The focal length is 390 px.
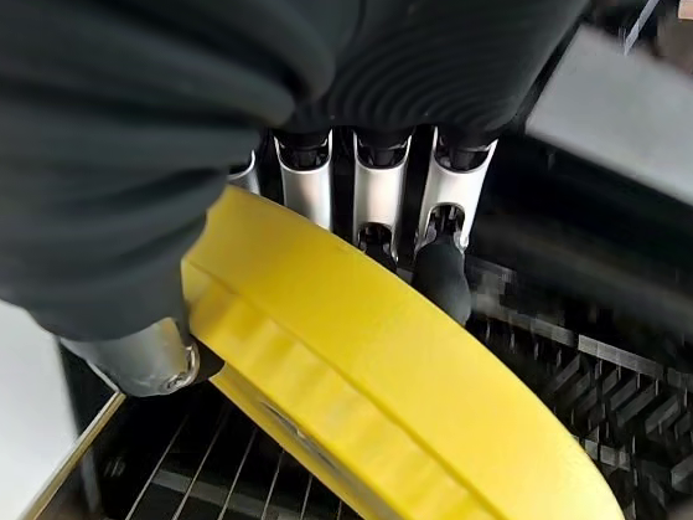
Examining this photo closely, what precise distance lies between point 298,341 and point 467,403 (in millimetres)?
39

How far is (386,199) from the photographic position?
0.130 metres

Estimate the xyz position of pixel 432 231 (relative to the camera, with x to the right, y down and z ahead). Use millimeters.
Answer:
(30, -10, 140)

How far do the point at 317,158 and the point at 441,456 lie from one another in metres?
0.086

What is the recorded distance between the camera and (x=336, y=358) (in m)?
0.082

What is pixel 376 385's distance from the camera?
81 mm

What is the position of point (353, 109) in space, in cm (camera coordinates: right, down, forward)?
(0.1, -3.1, 8.5)

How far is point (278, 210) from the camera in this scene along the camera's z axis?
94mm

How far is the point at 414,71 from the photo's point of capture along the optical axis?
7.4cm

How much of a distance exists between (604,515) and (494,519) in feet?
0.103

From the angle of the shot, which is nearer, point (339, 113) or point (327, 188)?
point (339, 113)

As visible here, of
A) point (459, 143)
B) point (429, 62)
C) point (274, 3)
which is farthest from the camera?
point (459, 143)

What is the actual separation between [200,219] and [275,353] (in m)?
0.034

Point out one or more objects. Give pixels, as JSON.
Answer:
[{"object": "round yellow dish", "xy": [396, 397]}]

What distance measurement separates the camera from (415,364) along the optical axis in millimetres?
83

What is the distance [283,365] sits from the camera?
0.276ft

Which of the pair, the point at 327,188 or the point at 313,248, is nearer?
the point at 313,248

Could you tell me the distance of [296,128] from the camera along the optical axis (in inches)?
3.77
